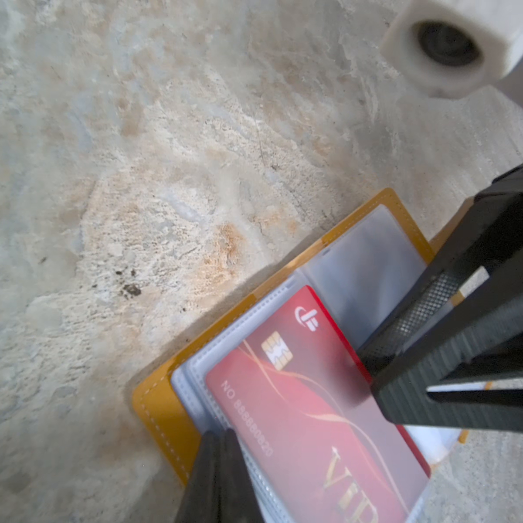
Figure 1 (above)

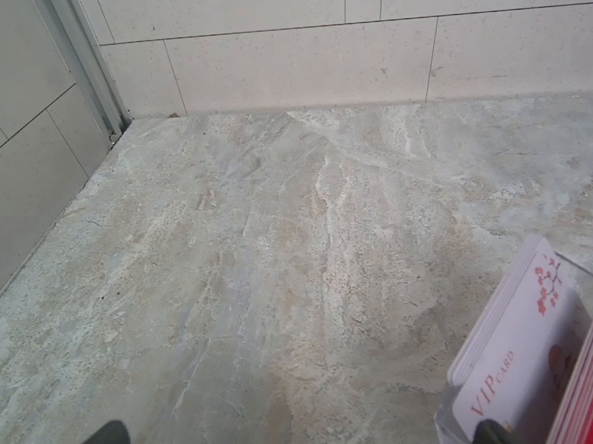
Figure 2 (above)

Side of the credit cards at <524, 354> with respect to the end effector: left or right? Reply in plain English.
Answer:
That's right.
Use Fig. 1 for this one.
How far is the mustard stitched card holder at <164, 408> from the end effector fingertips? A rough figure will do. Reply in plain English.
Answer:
It's 2 cm.
